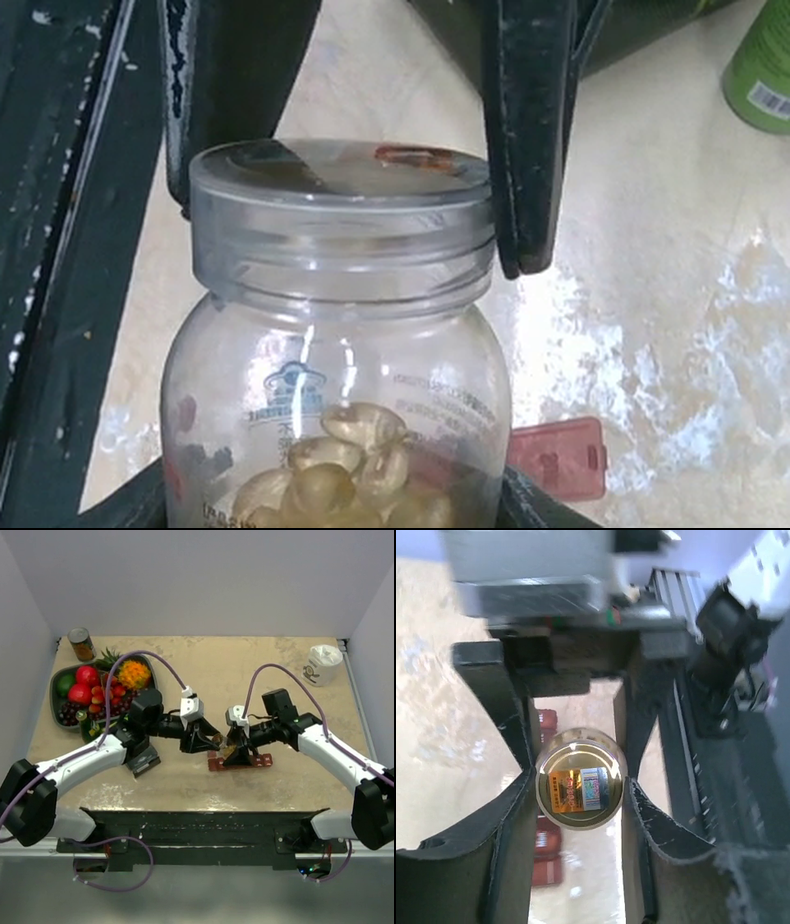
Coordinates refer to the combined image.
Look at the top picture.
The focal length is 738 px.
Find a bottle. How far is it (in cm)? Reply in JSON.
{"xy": [289, 397], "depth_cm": 9.2}
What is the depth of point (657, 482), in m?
0.279
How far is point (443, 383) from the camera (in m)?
0.095
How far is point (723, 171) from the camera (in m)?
0.316
